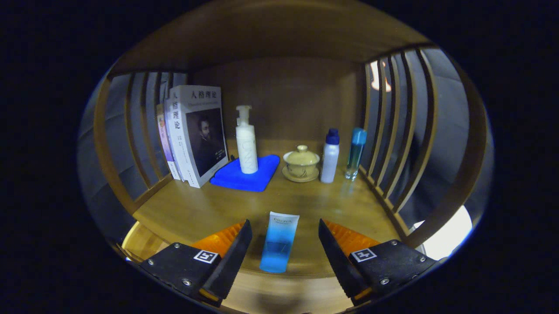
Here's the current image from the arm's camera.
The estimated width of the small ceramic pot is 6.5 cm.
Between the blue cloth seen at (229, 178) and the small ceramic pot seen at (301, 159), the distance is 16.2 cm.
